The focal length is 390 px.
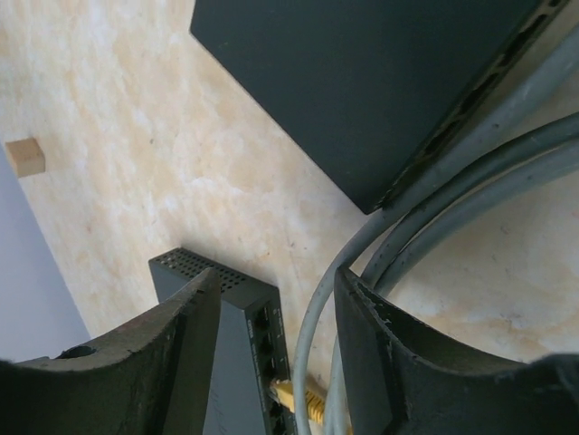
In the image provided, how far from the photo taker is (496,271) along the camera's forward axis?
0.403ft

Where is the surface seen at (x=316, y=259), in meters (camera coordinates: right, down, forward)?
(0.012, 0.019, 0.180)

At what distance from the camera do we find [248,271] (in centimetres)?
22.3

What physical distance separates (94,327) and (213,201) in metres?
0.442

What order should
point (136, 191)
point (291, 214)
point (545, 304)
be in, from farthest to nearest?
1. point (136, 191)
2. point (291, 214)
3. point (545, 304)

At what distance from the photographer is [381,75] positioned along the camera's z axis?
101 mm

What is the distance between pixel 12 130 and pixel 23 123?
0.071m

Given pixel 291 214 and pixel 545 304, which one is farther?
pixel 291 214

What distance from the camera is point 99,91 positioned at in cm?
28.5

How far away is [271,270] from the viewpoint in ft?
0.680

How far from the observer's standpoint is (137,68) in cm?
23.6

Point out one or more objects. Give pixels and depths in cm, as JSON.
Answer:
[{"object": "yellow plug", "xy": [288, 394], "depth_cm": 21.0}]

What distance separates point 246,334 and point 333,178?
0.357ft

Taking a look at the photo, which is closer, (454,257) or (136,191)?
(454,257)

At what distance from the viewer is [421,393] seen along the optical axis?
0.055 metres

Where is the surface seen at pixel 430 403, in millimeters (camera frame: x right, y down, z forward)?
(19, 25, 52)

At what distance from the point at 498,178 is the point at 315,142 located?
5.3 cm

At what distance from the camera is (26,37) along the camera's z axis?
35.8 centimetres
